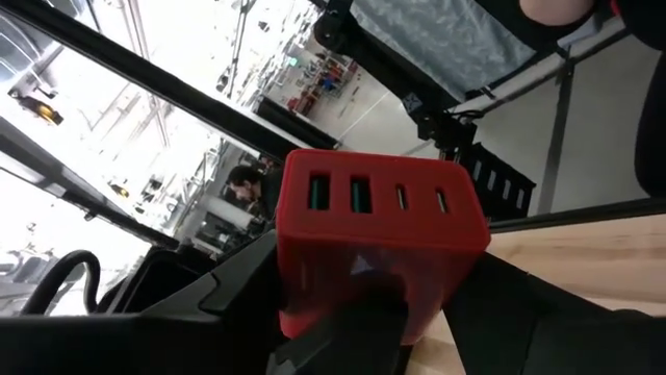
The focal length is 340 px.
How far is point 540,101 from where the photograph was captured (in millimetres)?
2100

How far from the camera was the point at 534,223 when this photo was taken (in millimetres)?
501

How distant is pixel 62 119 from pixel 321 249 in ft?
12.76

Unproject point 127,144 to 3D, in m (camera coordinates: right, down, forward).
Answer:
(-2.337, -0.518, 3.756)

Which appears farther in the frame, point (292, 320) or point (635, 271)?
point (635, 271)

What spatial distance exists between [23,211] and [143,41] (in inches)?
76.83

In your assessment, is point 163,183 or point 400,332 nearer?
point 400,332

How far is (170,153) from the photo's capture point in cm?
397.5

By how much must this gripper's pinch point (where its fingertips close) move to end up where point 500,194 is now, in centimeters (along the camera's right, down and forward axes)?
(33.2, -1.1, 58.8)

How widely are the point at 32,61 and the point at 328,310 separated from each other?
11.861 feet

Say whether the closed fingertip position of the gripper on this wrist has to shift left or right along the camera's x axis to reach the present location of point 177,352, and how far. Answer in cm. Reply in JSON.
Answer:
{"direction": "left", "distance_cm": 2.9}

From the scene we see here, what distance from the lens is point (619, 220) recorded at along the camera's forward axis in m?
0.39

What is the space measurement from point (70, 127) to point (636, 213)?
156.91 inches

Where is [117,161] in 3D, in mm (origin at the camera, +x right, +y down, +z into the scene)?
(-2423, -315, 3706)

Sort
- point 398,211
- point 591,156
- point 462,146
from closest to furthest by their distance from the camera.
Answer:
point 398,211, point 462,146, point 591,156

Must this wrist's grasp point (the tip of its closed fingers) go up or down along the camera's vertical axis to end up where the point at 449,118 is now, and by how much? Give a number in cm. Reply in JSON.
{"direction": "up", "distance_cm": 17.5}

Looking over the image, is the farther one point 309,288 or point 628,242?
point 628,242

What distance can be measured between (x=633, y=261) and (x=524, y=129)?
6.627 feet

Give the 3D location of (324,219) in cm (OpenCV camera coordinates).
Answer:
(-0.3, 0.7, 7.6)

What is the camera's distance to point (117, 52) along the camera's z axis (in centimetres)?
56.1

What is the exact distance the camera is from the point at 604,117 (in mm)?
1603

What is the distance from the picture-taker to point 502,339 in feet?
0.22

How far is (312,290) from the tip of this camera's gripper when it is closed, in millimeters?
28

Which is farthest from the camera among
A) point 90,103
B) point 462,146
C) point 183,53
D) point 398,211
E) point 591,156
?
point 183,53

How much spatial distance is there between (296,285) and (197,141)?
4.31 m

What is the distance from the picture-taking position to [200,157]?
4.03m

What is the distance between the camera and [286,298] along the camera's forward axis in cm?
8.5
